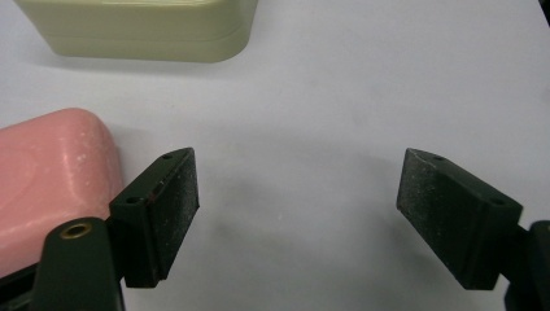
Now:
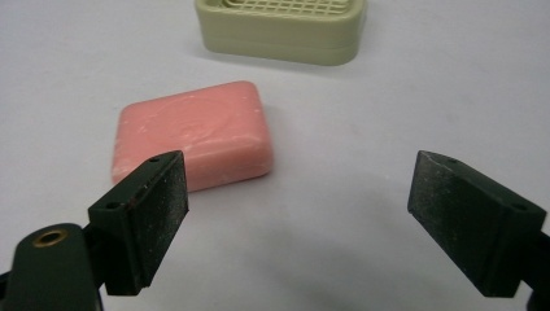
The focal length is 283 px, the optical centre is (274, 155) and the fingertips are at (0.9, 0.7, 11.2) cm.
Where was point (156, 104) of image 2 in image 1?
out of view
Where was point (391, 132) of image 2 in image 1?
[286, 149]
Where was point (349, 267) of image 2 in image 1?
out of view
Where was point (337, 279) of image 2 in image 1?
out of view
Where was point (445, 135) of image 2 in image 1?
[351, 145]
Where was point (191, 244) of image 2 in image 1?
out of view
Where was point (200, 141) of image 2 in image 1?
out of view
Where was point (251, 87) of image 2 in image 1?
[80, 118]
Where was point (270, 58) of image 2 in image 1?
[139, 59]
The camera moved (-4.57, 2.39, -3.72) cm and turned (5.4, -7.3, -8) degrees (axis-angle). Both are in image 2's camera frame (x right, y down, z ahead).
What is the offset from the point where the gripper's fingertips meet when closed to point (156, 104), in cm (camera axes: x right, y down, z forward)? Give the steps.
Match in image 1: out of view, so can't triangulate
Depth: about 15.0 cm
Right of the camera = (x - centre x) * depth / focal length = (156 - 274) * 15.0 / 283 = -6.3 cm
Down from the camera = (y - centre y) * depth / focal length = (104 - 155) * 15.0 / 283 = -2.7 cm
From the fingertips = (right, down, depth) - fingertips = (-6.3, -2.7, 15.0) - (0.9, 0.7, 11.2) = (-7.2, -3.4, 3.8) cm
Between the fingers? no
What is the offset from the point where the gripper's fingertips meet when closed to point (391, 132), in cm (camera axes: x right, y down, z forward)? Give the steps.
Match in image 1: (286, 149)
Lens distortion: small
Without the rotation = (286, 149) rotated by (-5.4, 7.3, 8) degrees = (321, 180)
Shift in x = 321 - 391 = -70 px
Pixels from centre = 321 - 274 = 47 px
Depth = (focal length * move right - pixels from centre * move ahead) / shift = (283 * (-4.57) - 47 * (-3.72)) / (-70) = (-1293.31 - (-174.84)) / (-70) = -1118.47 / (-70) = 16.0 cm
Right of the camera = (x - centre x) * depth / focal length = (391 - 274) * 16.0 / 283 = 6.6 cm
Down from the camera = (y - centre y) * depth / focal length = (132 - 155) * 16.0 / 283 = -1.3 cm
From the fingertips = (right, down, depth) - fingertips = (6.6, -1.3, 16.0) - (0.9, 0.7, 11.2) = (5.7, -2.0, 4.8) cm
Between the fingers? no
